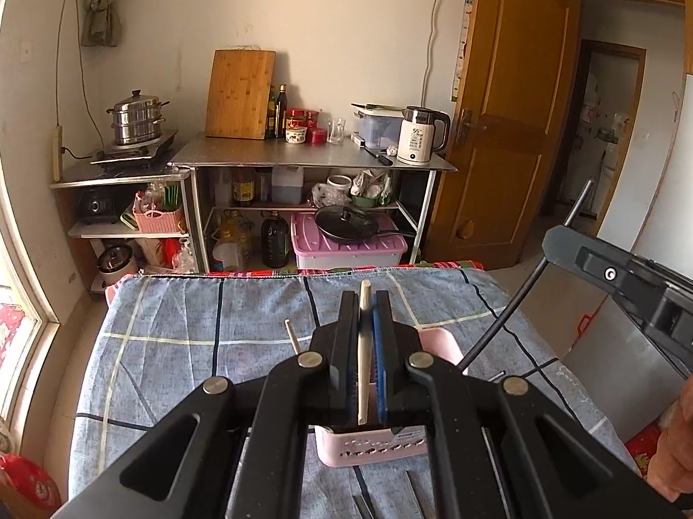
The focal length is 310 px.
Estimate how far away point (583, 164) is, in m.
2.95
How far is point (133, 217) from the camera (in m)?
1.02
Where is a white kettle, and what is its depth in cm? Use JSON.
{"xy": [416, 141], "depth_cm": 122.1}
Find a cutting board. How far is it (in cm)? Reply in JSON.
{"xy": [242, 72], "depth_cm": 124.0}
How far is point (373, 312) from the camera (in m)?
0.11
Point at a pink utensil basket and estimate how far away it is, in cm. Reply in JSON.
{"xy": [352, 448], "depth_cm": 24.8}
